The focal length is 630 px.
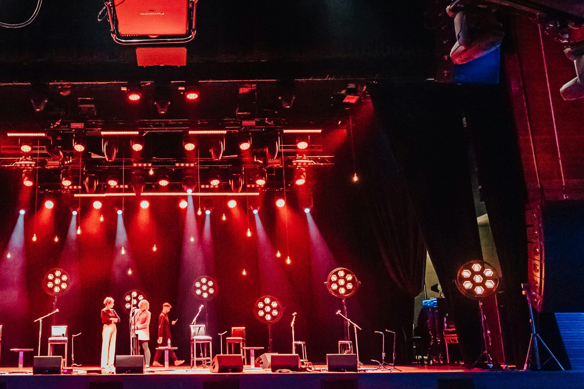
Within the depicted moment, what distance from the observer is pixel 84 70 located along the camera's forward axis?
10266 millimetres

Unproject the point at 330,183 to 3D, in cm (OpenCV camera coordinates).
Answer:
(83, -25, 1673)

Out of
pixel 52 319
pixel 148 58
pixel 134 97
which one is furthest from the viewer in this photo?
pixel 52 319

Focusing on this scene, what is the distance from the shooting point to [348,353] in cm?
1118

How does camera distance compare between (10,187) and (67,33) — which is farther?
(10,187)

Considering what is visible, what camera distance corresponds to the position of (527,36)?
1256cm

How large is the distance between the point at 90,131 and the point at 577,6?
8.69 metres

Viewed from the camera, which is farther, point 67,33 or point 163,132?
point 163,132

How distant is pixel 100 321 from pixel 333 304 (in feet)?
21.0

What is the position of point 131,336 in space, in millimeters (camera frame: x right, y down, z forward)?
(-3754, 3318, 14036)

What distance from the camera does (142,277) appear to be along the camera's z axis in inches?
683

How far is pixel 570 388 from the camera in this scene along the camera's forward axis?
1087cm

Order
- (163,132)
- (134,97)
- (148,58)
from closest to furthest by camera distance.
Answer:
1. (148,58)
2. (134,97)
3. (163,132)

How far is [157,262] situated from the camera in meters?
17.6

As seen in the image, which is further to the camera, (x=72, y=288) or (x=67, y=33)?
(x=72, y=288)

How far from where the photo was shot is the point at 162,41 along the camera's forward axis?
23.3 ft

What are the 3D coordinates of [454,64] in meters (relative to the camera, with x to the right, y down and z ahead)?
(2.63, -2.22, 11.88)

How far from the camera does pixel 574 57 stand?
29.4 ft

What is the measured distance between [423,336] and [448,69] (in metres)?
7.94

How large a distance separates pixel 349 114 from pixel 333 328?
20.2ft

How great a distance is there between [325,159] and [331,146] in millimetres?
437

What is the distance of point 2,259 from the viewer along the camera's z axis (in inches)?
598

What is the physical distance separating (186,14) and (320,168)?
419 inches
